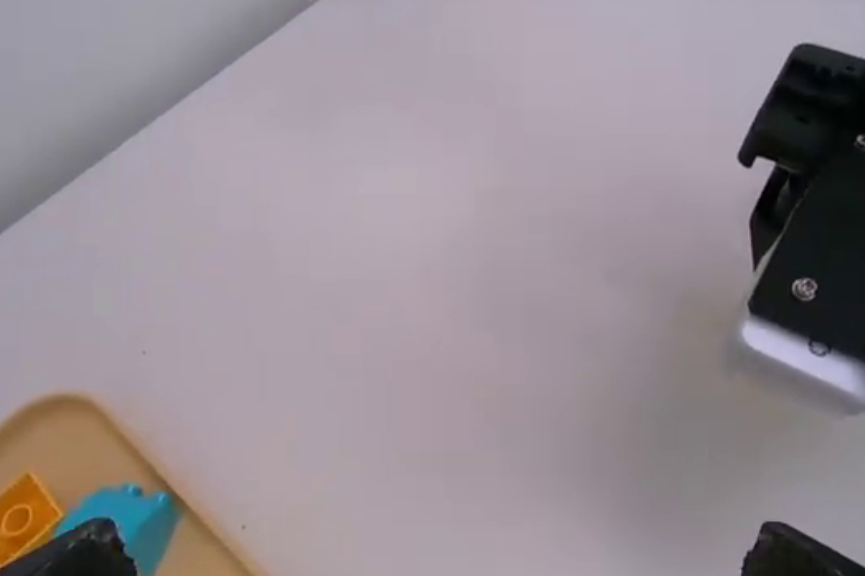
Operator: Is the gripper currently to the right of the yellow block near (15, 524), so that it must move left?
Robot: yes
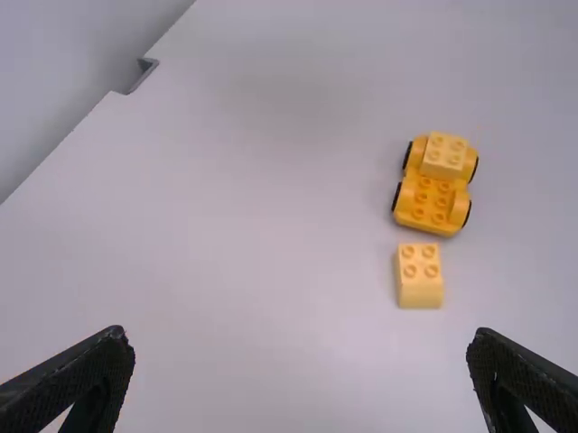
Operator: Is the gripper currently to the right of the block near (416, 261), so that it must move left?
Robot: no
